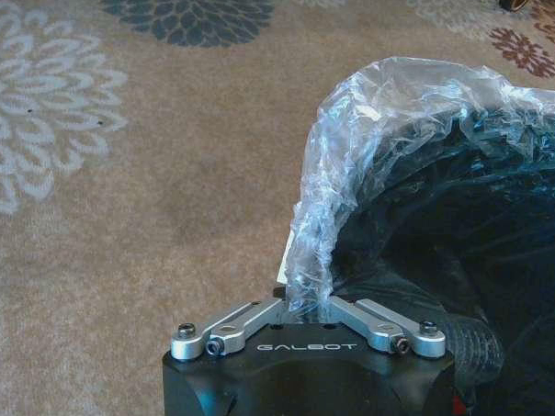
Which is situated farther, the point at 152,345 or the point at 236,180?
the point at 236,180

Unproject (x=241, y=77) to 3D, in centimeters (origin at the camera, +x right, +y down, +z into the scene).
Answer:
(-6.7, -24.0, 66.5)

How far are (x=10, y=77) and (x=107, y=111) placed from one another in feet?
0.48

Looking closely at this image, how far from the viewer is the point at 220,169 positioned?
0.55 m

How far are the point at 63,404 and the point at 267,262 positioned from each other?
26.7 centimetres

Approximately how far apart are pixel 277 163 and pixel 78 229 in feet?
0.97

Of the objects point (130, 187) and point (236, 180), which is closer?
point (130, 187)

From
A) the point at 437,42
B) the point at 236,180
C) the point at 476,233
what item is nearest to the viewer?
the point at 476,233

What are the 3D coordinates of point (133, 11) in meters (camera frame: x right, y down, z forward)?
(-0.274, -0.375, 0.686)

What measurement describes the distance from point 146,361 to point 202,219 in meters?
0.19

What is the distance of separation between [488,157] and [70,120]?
21.16 inches

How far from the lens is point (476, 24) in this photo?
1046mm

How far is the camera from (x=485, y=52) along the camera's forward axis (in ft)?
3.18

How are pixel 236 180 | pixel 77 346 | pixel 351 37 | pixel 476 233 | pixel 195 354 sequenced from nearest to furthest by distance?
pixel 195 354
pixel 476 233
pixel 77 346
pixel 236 180
pixel 351 37

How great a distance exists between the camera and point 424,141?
176 millimetres

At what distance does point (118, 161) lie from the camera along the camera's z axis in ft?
1.67

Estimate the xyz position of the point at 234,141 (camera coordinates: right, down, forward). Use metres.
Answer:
(-0.068, -0.106, 0.580)

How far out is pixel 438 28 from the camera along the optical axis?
0.97m

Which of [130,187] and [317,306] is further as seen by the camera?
[130,187]

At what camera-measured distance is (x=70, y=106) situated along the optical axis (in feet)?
1.75

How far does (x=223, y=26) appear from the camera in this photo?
0.73m

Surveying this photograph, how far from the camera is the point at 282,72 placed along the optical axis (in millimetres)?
703

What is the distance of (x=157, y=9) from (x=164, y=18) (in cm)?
3.1
